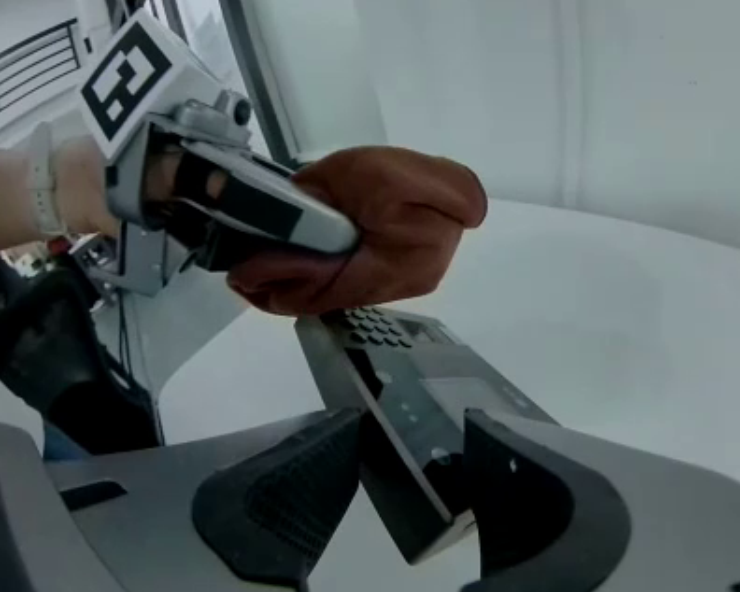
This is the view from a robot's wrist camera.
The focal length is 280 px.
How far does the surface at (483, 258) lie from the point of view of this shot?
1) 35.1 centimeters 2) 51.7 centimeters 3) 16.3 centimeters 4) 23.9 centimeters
1
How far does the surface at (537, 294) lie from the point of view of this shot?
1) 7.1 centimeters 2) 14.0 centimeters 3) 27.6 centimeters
3
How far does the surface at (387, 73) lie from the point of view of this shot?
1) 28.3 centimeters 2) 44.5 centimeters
2
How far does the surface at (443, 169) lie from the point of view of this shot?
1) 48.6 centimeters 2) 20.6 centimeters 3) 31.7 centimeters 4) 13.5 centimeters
4
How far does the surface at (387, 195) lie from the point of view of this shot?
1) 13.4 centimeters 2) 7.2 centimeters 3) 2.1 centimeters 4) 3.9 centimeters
1
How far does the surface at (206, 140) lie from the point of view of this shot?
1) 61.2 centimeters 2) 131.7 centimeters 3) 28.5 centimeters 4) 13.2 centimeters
4
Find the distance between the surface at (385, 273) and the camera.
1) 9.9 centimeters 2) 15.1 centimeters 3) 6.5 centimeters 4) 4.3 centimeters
2
